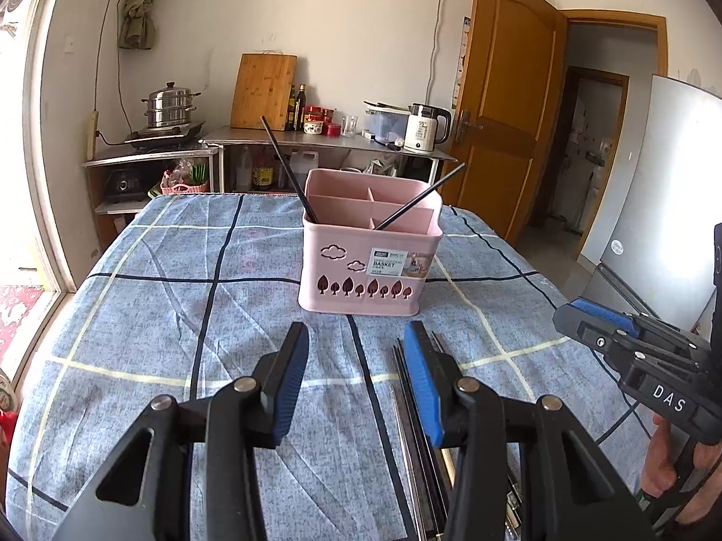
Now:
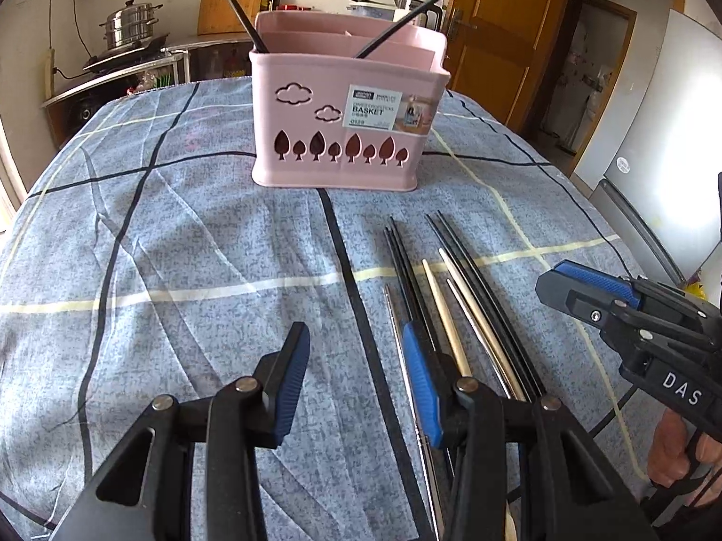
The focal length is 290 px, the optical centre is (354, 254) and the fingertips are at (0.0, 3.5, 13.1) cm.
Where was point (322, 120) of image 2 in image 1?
[352, 270]
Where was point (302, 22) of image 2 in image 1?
[337, 181]
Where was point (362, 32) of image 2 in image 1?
[381, 190]
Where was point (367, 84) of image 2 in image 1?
[384, 247]
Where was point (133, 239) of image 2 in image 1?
[214, 341]
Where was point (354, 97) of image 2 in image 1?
[374, 255]
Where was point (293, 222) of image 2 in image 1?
[331, 341]
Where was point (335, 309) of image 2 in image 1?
[359, 399]
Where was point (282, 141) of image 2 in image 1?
[323, 282]
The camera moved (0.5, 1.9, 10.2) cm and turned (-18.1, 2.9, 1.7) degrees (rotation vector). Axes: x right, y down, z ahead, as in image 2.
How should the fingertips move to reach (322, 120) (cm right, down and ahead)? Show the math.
Same point in image 1: (352, 270)
Lens distortion: too large to triangulate
Depth by eye ≈ 19.5 cm
Right of the camera ≈ -2.3 cm
Down from the camera ≈ -9.8 cm
Offset = (right, down, depth) - fingertips = (-2.3, -9.8, 19.5) - (0.0, 3.5, 13.1) = (-2.3, -13.3, 6.4) cm
Between the fingers? no
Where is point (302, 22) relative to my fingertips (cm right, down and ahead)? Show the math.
Same point in image 1: (337, 181)
Lens distortion: too large to triangulate
Depth by eye ≈ 19.6 cm
Right of the camera ≈ -4.7 cm
Down from the camera ≈ -21.0 cm
Offset = (right, down, depth) - fingertips = (-4.7, -21.0, 19.6) - (0.0, 3.5, 13.1) = (-4.7, -24.5, 6.5) cm
Between the fingers? no
